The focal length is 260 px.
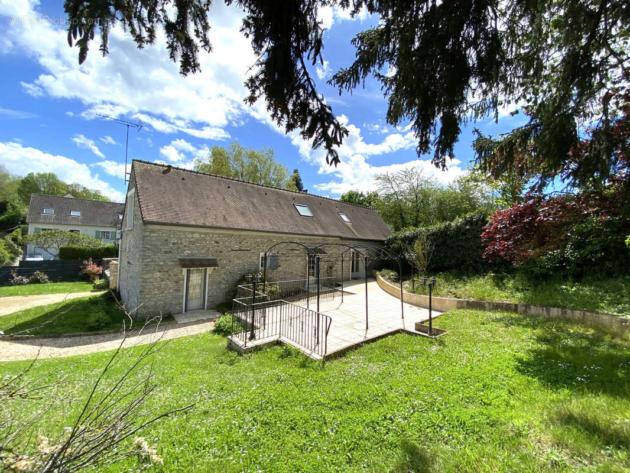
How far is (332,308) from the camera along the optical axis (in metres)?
10.7

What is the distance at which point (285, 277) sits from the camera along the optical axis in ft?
49.3

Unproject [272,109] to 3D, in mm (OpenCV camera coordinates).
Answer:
(-599, -1804, 3623)

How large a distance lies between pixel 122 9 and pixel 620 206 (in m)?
7.91

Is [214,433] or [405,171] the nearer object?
[214,433]

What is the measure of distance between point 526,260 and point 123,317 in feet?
51.8

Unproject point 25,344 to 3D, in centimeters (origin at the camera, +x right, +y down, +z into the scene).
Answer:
(-994, 371, 879)

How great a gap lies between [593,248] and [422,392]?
9434mm

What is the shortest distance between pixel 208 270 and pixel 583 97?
42.4 feet

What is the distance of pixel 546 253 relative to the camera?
9172 millimetres

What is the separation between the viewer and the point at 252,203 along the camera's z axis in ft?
51.1

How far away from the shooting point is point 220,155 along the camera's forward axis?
29.5 m

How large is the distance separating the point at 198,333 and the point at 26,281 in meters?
16.3

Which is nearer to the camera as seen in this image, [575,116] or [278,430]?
[278,430]

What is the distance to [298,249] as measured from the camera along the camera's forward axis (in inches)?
612

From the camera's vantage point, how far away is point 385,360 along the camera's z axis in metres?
5.54

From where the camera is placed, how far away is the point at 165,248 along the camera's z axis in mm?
10938

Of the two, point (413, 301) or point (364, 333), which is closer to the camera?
point (364, 333)

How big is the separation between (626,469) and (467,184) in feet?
83.1

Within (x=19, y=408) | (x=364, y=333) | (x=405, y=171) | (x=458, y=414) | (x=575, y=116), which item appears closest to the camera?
(x=19, y=408)

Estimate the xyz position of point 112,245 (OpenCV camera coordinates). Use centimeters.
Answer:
(-1775, 80, 2242)

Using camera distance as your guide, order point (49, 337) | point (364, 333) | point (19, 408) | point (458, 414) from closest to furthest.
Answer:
point (19, 408) → point (458, 414) → point (364, 333) → point (49, 337)

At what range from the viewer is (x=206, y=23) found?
10.8ft
